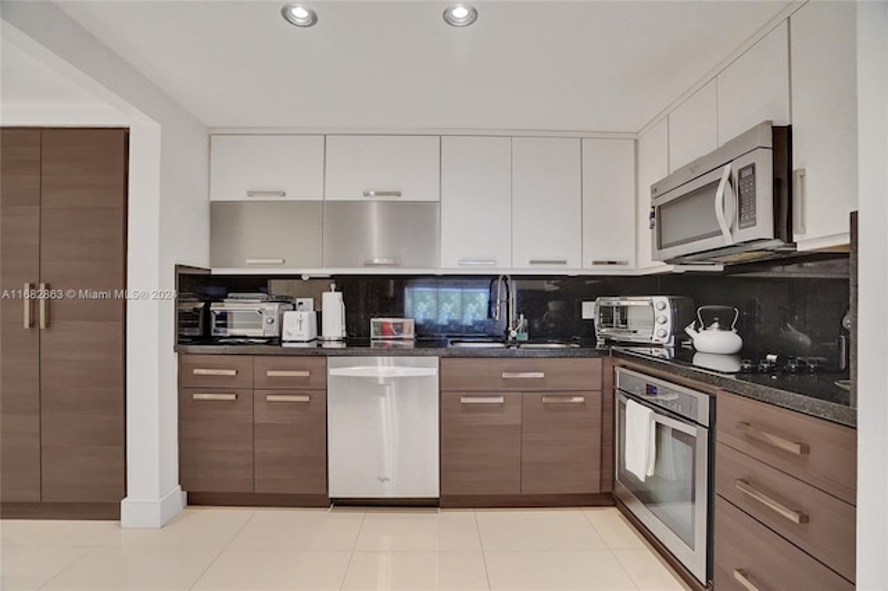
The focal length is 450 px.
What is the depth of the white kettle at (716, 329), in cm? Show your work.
Edge pixels: (684, 330), (738, 331)
Actual span ~ 25.8 cm
Span in pixels = sqrt((738 - 684)**2 + (331 - 330)**2) = 54 px
Distance = focal length * actual span / span in pixels = 450 * 25.8 / 54 = 215.0 cm
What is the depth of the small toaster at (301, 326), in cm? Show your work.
Edge pixels: (281, 327), (317, 327)
Actual span ~ 22.8 cm
Span in pixels = 317 - 281 = 36 px
Distance = focal length * actual span / span in pixels = 450 * 22.8 / 36 = 285.0 cm
